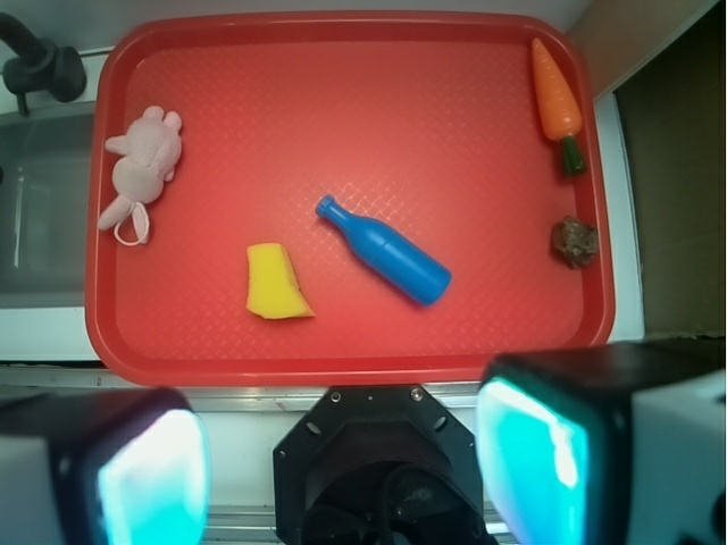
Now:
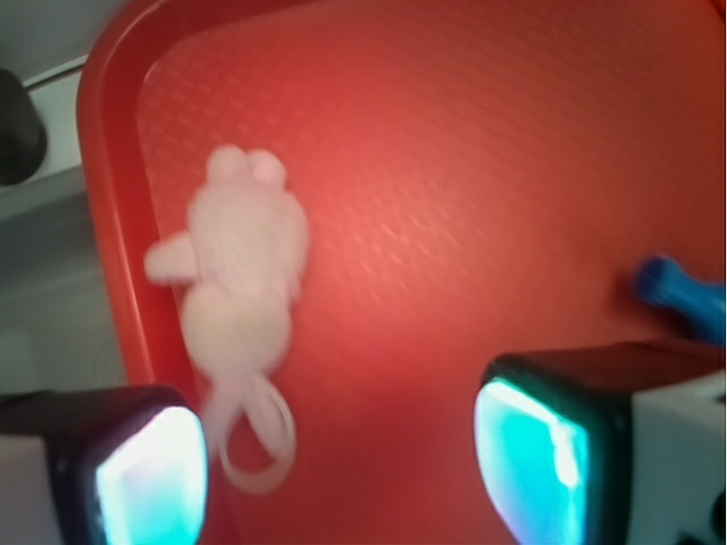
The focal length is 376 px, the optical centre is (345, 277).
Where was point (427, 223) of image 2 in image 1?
[241, 162]
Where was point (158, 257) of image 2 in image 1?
[111, 141]
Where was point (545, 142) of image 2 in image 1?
[314, 138]
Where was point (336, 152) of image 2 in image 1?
[211, 120]
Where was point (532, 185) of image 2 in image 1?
[299, 157]
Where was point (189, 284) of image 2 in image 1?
[120, 155]
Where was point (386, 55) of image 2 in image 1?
[250, 80]
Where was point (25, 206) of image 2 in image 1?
[66, 112]
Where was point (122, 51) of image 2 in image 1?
[128, 52]
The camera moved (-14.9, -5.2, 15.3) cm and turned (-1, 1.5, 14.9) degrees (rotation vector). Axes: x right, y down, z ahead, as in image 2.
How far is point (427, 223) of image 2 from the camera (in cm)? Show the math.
In image 1: (241, 162)
Lens distortion: small
With the camera's turn undone = (241, 162) rotated by (1, -1.5, -14.9) degrees = (203, 186)
Disparity in x = 203 - 427 = -224 px
Pixels from centre = 203 - 345 = -142 px
Depth = (focal length * move right - pixels from centre * move ahead) / disparity = (376 * (-14.9) - (-142) * 15.3) / (-224) = (-5602.4 - (-2172.6)) / (-224) = -3429.8 / (-224) = 15.3 cm
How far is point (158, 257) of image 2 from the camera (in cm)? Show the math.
In image 1: (111, 141)
Lens distortion: too large to triangulate
Estimated depth: about 11.7 cm
